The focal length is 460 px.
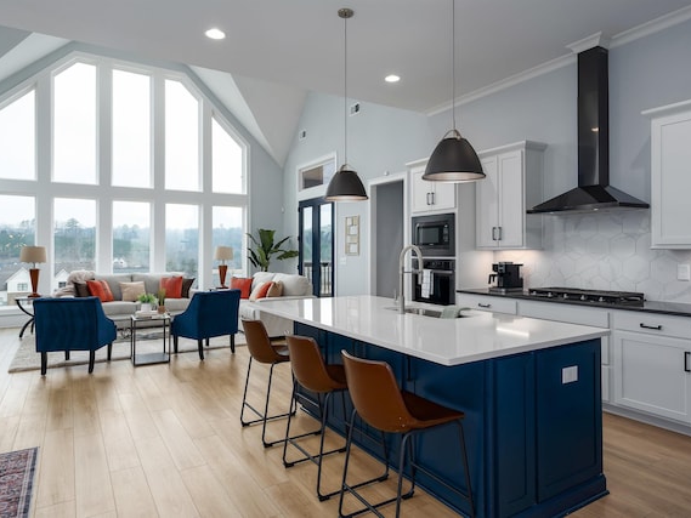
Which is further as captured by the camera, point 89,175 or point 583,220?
point 89,175

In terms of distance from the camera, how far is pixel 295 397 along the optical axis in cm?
320

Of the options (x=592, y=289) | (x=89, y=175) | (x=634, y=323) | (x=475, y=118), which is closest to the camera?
(x=634, y=323)

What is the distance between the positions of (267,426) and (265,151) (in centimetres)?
779

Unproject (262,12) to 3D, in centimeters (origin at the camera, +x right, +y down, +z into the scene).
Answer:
(-62, -185, 347)

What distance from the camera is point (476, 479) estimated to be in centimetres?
209

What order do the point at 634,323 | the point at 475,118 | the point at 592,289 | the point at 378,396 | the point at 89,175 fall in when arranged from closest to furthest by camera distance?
the point at 378,396 → the point at 634,323 → the point at 592,289 → the point at 475,118 → the point at 89,175

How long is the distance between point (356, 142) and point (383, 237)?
166 centimetres

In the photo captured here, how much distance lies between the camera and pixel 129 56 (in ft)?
29.0

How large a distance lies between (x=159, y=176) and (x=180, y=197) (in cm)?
55

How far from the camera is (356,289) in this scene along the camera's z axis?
7506mm

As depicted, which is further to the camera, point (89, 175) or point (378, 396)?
point (89, 175)

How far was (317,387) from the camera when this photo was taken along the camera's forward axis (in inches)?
102

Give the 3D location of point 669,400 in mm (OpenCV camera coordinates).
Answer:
(2205, 966, 3067)

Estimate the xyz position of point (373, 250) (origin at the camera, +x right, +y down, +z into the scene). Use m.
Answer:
(0.43, -0.13, 6.94)

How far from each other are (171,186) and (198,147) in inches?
39.5

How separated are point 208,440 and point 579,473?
2314 millimetres

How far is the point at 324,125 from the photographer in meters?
8.47

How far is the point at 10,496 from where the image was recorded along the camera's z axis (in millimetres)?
2448

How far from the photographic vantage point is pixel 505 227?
450cm

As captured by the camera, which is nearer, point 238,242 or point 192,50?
point 192,50

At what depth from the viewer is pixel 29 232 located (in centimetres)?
832

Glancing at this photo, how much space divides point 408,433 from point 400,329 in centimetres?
63
